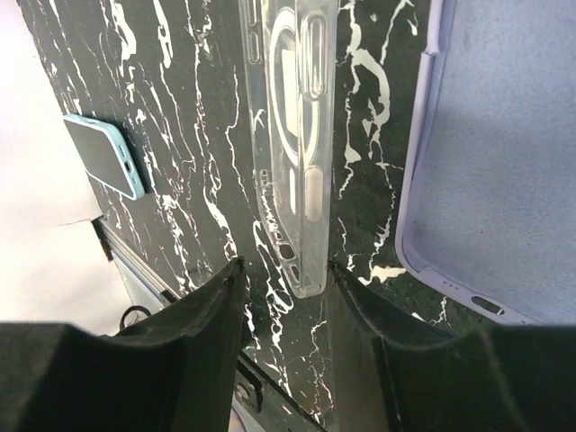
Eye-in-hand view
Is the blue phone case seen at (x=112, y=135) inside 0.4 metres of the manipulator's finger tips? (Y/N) Y
